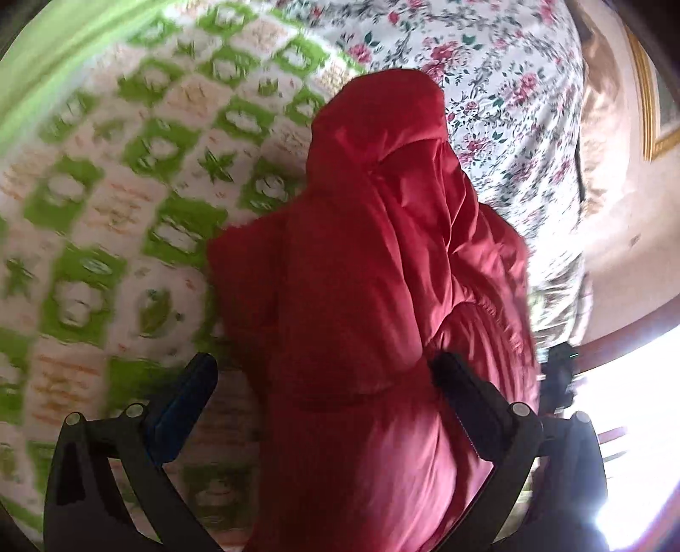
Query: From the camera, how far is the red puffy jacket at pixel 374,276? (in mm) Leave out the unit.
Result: 90
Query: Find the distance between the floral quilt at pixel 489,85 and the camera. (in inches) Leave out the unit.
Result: 7.8
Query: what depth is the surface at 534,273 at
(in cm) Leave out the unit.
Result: 62.1
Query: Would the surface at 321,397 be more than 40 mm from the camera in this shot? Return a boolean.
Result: true
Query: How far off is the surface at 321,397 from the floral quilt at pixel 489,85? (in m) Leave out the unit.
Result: 0.345
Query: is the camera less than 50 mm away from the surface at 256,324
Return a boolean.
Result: false
